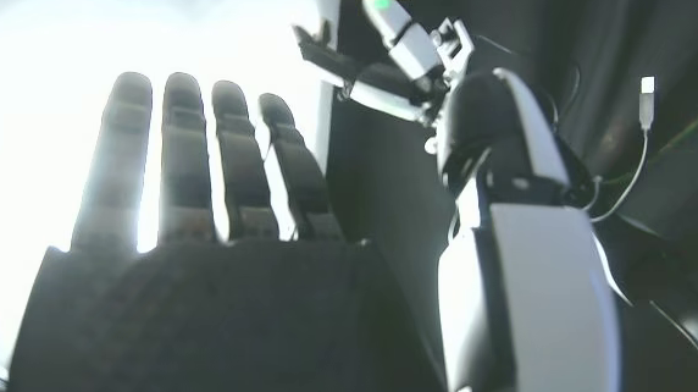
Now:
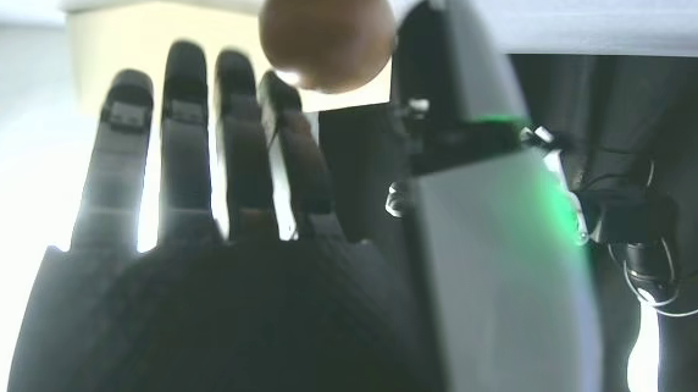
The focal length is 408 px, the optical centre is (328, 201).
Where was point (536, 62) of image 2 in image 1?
out of view
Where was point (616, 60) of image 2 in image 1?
out of view
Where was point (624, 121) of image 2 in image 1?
[656, 56]
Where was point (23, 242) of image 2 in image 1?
[38, 114]
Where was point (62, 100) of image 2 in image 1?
out of view
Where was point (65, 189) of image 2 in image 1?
[78, 67]
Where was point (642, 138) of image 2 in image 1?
[672, 76]
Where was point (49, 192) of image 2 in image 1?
[63, 67]
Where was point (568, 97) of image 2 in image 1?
[601, 25]
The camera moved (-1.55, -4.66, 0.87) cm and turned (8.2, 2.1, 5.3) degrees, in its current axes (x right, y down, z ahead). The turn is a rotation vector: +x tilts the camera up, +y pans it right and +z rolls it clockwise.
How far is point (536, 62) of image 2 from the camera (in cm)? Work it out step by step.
Same point in image 1: out of view, so can't triangulate
Estimated depth ≈ 68.0 cm
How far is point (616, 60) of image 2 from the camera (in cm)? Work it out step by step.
Same point in image 1: out of view, so can't triangulate
Estimated depth ≈ 61.9 cm
